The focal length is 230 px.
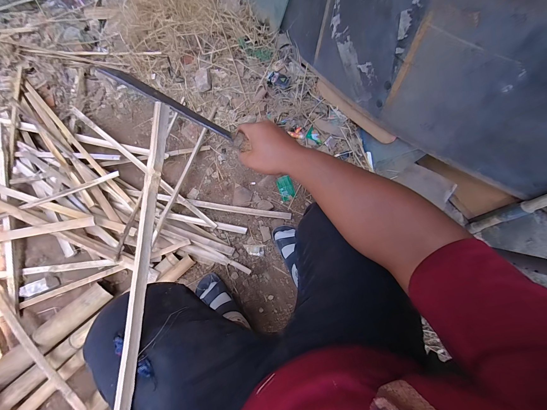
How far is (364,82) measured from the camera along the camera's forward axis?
0.80 m

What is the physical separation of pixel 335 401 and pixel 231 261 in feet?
1.78

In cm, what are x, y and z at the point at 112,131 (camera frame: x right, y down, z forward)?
(-72.1, -32.7, 103.3)

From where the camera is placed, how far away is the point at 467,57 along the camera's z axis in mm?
528

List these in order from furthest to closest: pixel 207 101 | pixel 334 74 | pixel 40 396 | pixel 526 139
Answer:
pixel 207 101
pixel 334 74
pixel 40 396
pixel 526 139

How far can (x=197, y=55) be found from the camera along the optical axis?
44.23 inches

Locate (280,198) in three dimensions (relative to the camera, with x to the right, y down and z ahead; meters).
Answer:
(0.026, -0.025, 0.890)

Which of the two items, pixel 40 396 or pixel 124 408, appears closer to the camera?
pixel 124 408

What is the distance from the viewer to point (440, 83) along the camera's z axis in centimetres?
59.6

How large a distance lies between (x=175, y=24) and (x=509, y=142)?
1.33 metres

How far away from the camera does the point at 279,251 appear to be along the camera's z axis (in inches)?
30.89

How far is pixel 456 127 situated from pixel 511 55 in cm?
17.4

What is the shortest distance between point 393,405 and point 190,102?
1.18m

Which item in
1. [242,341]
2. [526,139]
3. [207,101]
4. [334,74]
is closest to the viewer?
[242,341]

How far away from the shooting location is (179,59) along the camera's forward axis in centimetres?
110.7

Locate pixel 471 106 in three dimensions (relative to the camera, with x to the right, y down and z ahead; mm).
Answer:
(485, -241, 565)

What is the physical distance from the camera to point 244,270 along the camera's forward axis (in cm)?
75.3

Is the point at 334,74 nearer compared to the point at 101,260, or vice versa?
the point at 101,260

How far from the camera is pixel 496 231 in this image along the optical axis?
77.9cm

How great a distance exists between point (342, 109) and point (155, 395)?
1019 millimetres

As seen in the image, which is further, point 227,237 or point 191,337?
point 227,237

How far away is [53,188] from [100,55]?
71.6 cm

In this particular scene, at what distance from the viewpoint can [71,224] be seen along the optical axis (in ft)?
2.42
